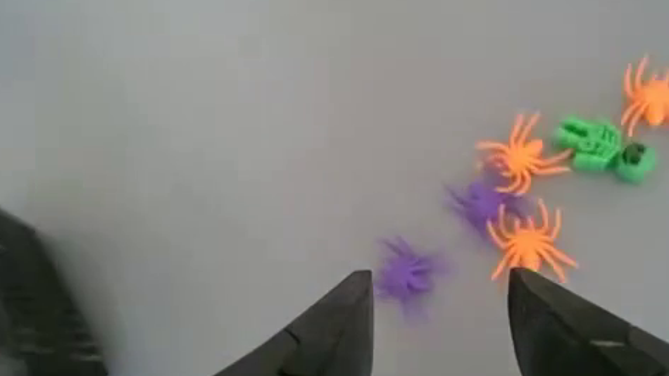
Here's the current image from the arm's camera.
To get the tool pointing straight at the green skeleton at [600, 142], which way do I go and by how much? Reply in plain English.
For a straight-on approach to the green skeleton at [600, 142], shift the end effector 6.2 cm to the right and 2.3 cm up.
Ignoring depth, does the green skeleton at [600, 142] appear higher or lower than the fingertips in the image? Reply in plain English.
In the image, the green skeleton at [600, 142] appears higher than the fingertips.
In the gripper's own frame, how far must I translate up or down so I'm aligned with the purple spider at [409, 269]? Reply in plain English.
The up/down offset of the purple spider at [409, 269] from the tool axis, in the tool frame, is 2.3 cm down.
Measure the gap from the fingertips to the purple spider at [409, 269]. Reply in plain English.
Distance from the claw tips to the purple spider at [409, 269] is estimated at 6.2 cm.
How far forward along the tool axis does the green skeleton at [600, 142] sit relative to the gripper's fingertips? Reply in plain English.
The gripper's remaining advance to be level with the green skeleton at [600, 142] is 6.6 cm.
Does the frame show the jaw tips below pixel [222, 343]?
No.
